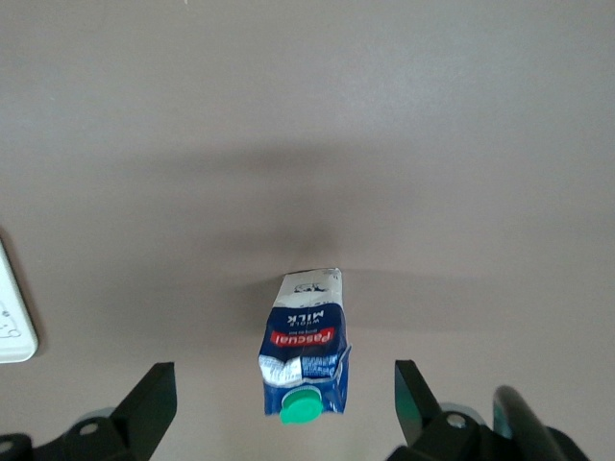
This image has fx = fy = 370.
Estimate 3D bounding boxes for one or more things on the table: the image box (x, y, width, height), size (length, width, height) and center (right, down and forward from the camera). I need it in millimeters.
blue milk carton: [258, 269, 93, 156]; [73, 57, 207]; [4, 98, 386] mm

